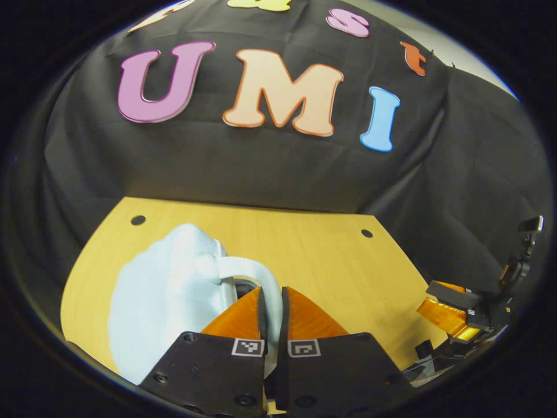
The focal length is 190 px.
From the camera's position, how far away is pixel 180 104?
1.243ft

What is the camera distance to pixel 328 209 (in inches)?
30.53

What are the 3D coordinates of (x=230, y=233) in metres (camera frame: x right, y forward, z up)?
(-0.147, 0.552, -0.084)

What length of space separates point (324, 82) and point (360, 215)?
0.66 meters

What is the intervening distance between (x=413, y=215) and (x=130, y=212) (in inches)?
47.12

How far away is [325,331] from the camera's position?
7.3 centimetres

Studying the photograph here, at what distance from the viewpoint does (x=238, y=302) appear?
0.10 m

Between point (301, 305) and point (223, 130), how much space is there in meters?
0.52

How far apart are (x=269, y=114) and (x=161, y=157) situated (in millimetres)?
361

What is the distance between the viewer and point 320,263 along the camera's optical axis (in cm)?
51.2

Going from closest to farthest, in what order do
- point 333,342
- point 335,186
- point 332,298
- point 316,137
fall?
point 333,342 → point 332,298 → point 316,137 → point 335,186

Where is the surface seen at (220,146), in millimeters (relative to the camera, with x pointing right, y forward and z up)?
(-170, 504, 211)

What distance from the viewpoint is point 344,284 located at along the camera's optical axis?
1.483ft

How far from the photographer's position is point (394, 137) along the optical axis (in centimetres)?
59.0

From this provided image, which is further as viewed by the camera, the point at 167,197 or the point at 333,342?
the point at 167,197

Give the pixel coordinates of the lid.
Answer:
(167, 296)

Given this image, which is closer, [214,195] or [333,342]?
[333,342]

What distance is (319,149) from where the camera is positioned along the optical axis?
0.58m
